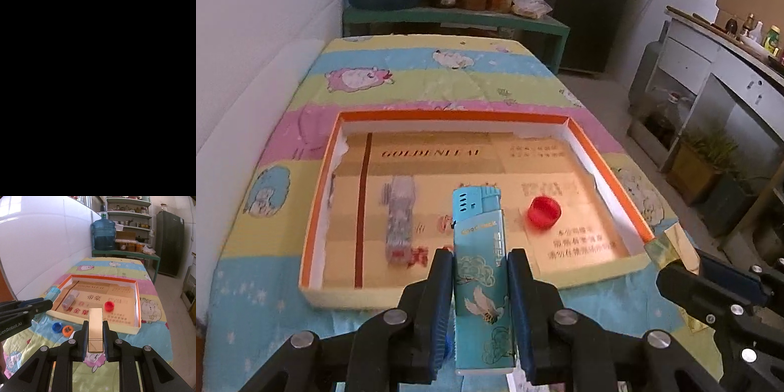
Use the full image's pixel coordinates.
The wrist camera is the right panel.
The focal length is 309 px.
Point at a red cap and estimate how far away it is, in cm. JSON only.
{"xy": [544, 214], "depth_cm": 29.3}
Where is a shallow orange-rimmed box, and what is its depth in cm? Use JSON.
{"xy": [315, 229], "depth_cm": 21.7}
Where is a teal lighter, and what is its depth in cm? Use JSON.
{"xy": [481, 269], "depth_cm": 11.8}
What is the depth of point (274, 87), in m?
0.348
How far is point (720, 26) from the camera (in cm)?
122.7
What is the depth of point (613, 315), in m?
0.224
